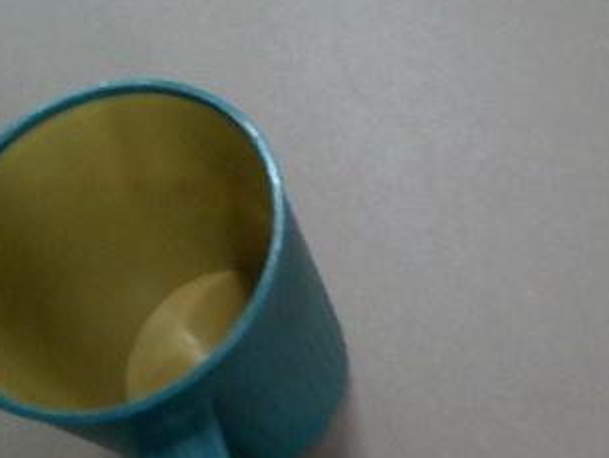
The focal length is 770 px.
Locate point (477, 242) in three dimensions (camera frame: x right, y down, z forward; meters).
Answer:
(0.058, 0.005, 0.256)

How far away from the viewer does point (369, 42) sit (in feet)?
1.01

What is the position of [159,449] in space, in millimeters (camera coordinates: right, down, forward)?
(-29, 44, 155)

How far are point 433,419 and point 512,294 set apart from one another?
49 millimetres

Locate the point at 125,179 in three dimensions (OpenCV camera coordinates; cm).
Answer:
(-4.7, -1.3, 21.7)

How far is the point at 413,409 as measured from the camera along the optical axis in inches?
9.20

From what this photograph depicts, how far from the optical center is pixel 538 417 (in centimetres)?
22.4

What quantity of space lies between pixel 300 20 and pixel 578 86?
0.11 metres

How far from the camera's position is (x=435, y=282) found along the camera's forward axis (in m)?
0.25

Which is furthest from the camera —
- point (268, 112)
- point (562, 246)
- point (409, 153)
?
point (268, 112)

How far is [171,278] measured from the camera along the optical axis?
0.854 ft

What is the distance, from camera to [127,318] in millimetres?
254

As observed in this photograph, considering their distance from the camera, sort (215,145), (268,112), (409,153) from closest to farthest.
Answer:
(215,145), (409,153), (268,112)

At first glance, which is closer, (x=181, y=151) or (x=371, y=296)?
(x=181, y=151)

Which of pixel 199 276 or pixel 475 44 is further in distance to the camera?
pixel 475 44

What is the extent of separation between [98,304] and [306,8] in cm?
15.2

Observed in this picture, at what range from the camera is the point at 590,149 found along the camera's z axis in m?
0.26

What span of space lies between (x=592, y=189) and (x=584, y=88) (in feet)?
0.14

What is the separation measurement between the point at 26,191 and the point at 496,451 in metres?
0.15

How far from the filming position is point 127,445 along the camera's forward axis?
0.551 ft

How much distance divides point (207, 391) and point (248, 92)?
0.572 ft

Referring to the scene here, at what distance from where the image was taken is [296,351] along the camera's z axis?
7.24 inches
